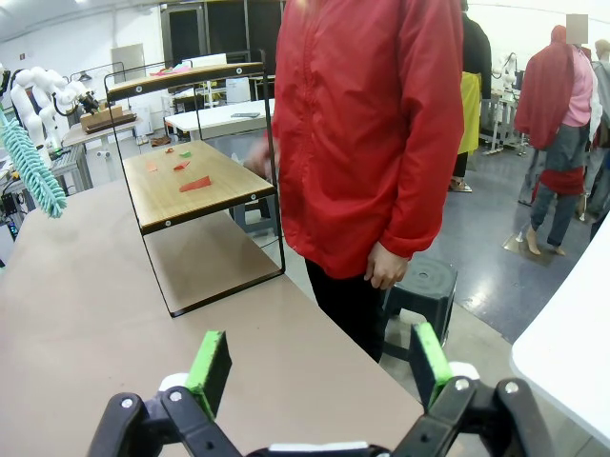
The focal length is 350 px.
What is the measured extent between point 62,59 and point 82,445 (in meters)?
6.63

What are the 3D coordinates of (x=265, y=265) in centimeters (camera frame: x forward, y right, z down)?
(61.8, -7.4, 5.1)

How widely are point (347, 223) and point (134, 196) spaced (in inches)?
15.02

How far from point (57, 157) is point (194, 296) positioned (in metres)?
2.49

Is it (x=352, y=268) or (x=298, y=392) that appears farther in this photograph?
(x=352, y=268)

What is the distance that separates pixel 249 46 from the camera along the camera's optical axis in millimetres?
7157

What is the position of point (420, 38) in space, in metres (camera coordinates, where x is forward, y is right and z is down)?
(0.439, 0.174, -0.301)

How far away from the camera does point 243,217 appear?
2.43 metres

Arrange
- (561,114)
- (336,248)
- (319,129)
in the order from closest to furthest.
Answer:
(319,129)
(336,248)
(561,114)

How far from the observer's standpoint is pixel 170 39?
5.90 m

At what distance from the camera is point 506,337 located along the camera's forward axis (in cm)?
141.7

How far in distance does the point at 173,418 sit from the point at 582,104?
7.410 ft

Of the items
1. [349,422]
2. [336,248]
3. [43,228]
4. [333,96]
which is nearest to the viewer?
[349,422]

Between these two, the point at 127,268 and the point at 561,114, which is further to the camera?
the point at 561,114

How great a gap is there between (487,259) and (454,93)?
1824 millimetres

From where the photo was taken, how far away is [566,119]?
151.2cm

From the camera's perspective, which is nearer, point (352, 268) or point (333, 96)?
point (333, 96)

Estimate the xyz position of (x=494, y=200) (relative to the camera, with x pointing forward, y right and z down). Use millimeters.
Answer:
(2728, 1676, -328)

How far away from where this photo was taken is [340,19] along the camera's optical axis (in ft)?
1.67

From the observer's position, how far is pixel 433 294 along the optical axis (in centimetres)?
118.7

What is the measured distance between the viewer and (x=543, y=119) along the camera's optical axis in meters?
1.61

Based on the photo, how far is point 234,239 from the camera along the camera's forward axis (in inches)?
27.70

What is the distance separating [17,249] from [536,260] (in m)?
2.62
